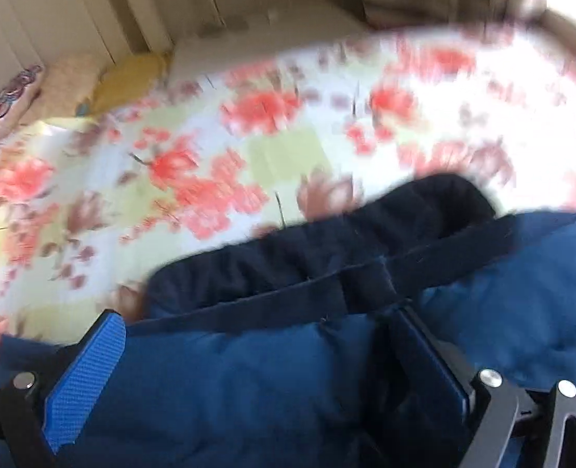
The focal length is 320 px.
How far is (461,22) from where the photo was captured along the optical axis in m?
0.49

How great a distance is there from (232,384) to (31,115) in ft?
2.64

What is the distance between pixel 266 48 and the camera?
648mm

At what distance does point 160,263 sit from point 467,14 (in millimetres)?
699

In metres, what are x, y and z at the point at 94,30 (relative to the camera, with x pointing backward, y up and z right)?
(-0.673, 0.596, -0.553)

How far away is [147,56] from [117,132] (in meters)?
0.66

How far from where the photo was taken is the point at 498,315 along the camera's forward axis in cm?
8.9

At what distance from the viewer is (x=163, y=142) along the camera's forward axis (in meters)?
0.27

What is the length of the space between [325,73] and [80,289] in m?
0.29

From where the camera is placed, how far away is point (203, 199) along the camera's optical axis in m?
0.22

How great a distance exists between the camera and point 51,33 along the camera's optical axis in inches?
24.29

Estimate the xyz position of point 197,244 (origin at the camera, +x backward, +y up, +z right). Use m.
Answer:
(-0.203, -0.007, -0.059)

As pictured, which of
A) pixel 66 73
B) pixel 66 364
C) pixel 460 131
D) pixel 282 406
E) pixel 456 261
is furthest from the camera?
pixel 66 73

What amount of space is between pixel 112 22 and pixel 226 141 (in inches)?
31.93

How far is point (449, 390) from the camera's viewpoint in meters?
0.07

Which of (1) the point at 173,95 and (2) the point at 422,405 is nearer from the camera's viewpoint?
(2) the point at 422,405

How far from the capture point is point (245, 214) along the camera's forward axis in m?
0.21

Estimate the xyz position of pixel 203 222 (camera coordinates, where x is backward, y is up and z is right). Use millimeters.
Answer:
(-212, 8, -57)

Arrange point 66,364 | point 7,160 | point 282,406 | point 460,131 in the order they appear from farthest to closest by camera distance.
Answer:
point 7,160 > point 460,131 > point 282,406 > point 66,364

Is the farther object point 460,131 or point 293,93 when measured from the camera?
point 293,93

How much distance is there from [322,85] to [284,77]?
4.4cm

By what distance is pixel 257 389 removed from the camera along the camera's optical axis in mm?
93

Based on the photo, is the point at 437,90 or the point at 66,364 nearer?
the point at 66,364
